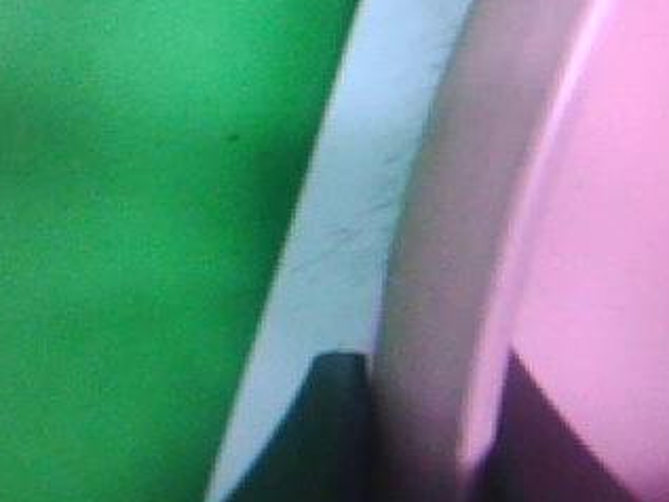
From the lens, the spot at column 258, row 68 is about 17.8 cm away.
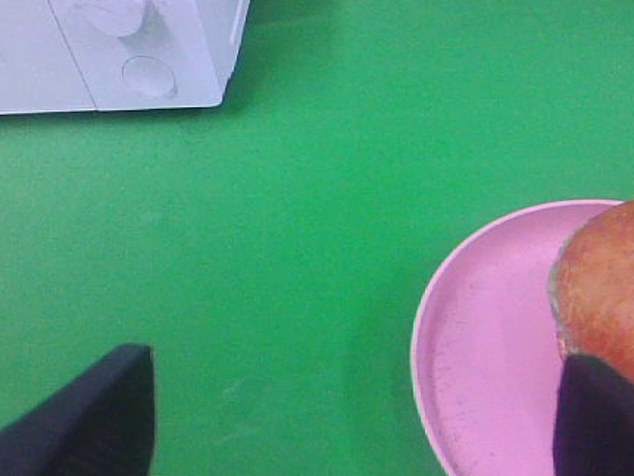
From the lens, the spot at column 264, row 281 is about 44.1 cm away.
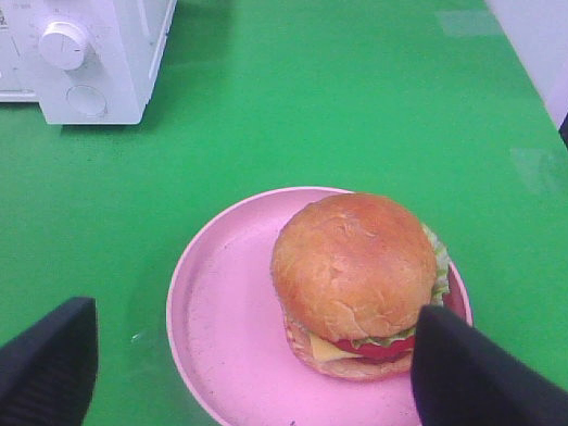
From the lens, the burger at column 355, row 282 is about 31.0 cm away.
